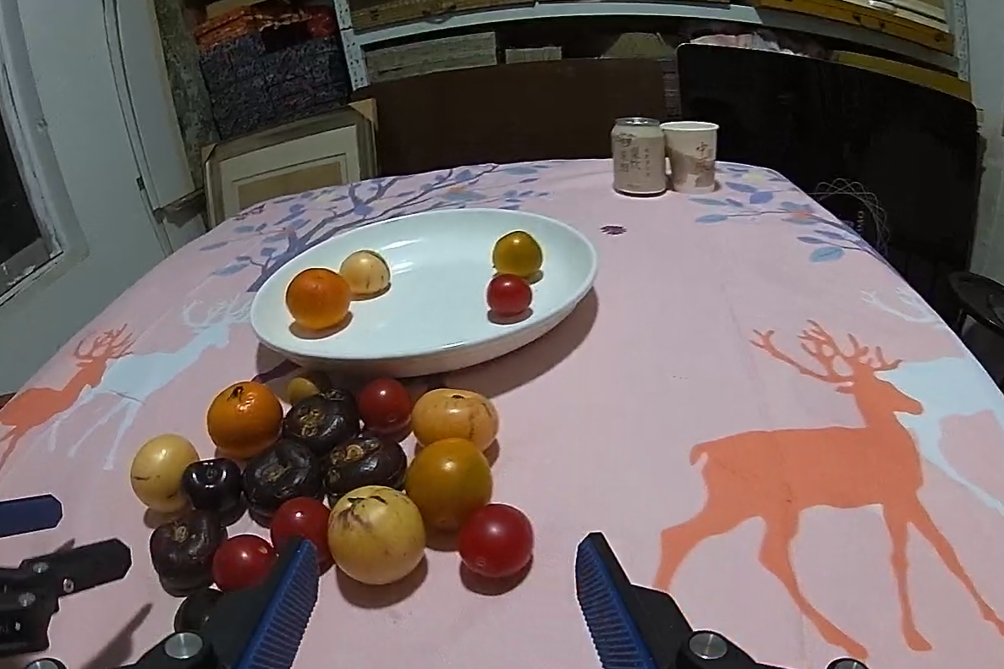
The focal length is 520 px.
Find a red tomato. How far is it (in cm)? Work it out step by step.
Location: (495, 535)
Endpoints: (458, 540), (533, 540)
Size in the image = 533 − 458 = 75 px
Physical size ≈ 2.8 cm
Distance = focal length × physical size ÷ size in the image = 520 × 2.8 ÷ 75 = 19.4 cm
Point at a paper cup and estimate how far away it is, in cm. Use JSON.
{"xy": [692, 142], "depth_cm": 49.8}
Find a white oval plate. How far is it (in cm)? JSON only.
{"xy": [429, 326], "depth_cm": 35.9}
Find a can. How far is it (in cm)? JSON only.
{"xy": [636, 138], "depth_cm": 50.9}
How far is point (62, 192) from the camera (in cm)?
110.0
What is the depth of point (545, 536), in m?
0.214
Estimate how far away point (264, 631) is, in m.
0.082
